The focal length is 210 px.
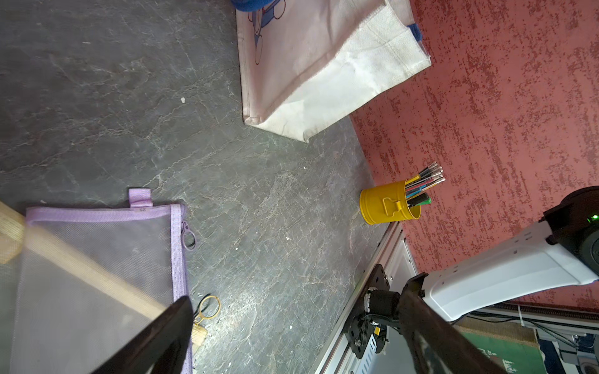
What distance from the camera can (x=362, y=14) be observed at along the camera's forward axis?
205 mm

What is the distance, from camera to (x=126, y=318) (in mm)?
200

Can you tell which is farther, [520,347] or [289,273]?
[520,347]

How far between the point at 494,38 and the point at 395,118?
9.32 inches

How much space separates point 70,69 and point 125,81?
4.3cm

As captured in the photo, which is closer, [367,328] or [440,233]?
[367,328]

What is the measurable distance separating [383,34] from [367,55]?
4.2 cm

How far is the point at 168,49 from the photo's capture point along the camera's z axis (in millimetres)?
282

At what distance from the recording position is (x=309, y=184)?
0.427m

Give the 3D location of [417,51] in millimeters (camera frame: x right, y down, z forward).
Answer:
(149, -155, 260)

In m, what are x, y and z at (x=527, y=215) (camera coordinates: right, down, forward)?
(0.551, 0.068, 0.502)

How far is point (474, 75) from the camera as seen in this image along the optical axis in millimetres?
475

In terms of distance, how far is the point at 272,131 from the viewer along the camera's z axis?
0.380 m

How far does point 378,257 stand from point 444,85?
435mm

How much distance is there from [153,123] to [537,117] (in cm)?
70.4

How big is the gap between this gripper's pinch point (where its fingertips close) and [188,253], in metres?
0.205

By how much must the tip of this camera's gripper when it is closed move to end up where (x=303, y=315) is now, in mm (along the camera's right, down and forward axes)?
(9, 151, 252)

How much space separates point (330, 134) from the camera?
0.519 meters

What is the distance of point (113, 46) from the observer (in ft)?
0.785

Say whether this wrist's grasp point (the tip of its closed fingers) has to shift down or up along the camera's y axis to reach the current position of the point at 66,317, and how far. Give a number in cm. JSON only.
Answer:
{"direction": "down", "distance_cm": 5.3}

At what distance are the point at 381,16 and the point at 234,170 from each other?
0.245 meters

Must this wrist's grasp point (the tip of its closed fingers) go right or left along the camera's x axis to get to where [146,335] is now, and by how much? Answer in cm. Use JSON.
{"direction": "left", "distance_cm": 5.1}

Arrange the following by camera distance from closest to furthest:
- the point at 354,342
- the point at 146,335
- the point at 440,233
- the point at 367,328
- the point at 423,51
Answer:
the point at 146,335
the point at 423,51
the point at 354,342
the point at 367,328
the point at 440,233

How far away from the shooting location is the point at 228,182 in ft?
0.995

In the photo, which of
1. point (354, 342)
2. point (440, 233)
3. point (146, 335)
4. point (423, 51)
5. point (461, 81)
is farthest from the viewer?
point (440, 233)

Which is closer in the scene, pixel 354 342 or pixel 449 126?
pixel 354 342

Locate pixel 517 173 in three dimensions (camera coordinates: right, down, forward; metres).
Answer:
(0.511, -0.027, 0.487)
